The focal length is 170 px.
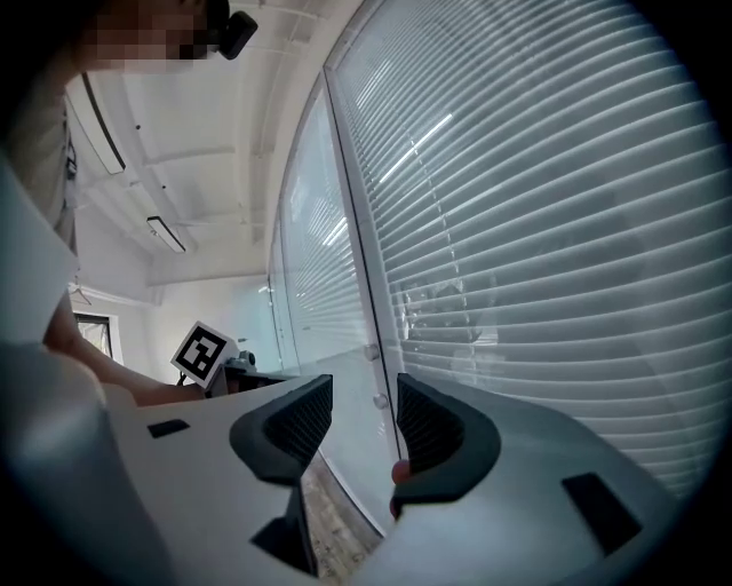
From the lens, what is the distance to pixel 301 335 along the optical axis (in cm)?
105.3

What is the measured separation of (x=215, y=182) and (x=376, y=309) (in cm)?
338.9

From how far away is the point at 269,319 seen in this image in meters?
3.790

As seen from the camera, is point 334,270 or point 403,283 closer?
point 403,283

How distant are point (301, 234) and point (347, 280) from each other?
0.540 metres

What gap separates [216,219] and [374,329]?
4209 mm

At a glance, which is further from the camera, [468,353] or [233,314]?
[233,314]

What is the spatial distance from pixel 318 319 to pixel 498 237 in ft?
2.212

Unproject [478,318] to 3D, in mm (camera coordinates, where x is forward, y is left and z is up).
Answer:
(212, -161, -42)

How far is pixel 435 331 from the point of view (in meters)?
0.276

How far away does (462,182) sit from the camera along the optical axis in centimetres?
19.3

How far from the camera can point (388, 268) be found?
348 millimetres

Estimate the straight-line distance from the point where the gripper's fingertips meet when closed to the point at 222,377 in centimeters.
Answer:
16.1

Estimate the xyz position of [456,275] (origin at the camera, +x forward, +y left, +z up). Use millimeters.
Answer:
(233, -137, 19)

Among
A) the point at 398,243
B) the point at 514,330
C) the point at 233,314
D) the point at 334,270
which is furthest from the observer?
the point at 233,314

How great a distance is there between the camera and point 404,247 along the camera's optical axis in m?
0.307

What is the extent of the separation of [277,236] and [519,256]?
6.290ft

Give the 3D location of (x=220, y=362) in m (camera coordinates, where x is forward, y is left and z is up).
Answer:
(0.152, 0.160, -0.083)

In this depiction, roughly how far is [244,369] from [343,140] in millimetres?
567

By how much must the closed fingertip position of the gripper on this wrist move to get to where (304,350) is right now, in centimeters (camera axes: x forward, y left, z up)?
(92.2, 36.0, -34.1)

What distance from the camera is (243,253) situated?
12.693 ft

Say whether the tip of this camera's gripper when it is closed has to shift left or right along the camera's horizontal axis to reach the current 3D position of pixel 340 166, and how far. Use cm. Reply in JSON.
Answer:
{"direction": "left", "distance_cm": 5.3}

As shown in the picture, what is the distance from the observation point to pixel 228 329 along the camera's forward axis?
127.92 inches

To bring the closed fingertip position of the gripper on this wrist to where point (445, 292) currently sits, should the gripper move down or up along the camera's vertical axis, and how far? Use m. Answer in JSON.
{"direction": "up", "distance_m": 0.047}

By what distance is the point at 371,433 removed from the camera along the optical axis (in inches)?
16.97

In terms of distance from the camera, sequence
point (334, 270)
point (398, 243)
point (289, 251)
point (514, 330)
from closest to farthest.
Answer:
point (514, 330) < point (398, 243) < point (334, 270) < point (289, 251)

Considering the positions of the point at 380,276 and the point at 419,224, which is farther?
the point at 380,276
